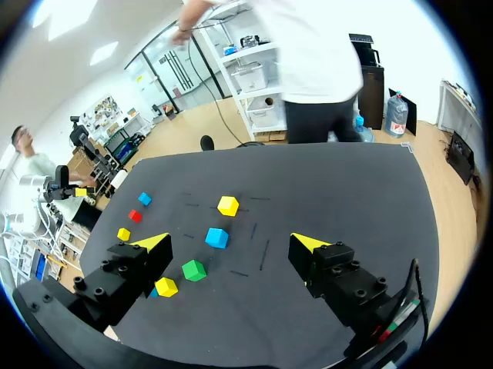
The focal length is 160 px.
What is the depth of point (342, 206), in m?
0.255
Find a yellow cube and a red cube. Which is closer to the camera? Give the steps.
Yellow cube: at (228, 205), depth ≈ 32.7 cm
Red cube: at (134, 215), depth ≈ 43.7 cm
Depths: 32.7 < 43.7
Closer: yellow cube
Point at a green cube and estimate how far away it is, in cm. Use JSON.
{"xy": [194, 272], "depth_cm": 24.8}
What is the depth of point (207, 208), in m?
0.383
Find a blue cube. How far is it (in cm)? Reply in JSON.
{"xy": [216, 238], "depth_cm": 28.1}
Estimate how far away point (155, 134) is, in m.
3.713
